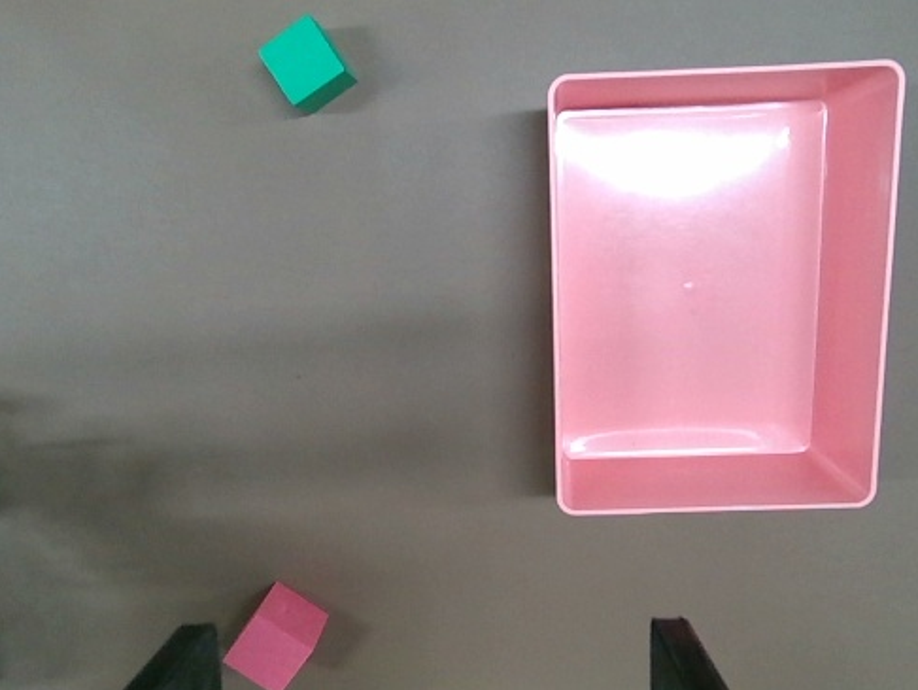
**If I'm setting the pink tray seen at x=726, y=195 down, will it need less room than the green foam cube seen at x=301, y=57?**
no

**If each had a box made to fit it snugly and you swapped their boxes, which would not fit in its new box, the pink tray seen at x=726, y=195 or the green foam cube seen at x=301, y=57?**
the pink tray

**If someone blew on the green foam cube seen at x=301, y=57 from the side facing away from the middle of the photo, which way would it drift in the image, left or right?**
right

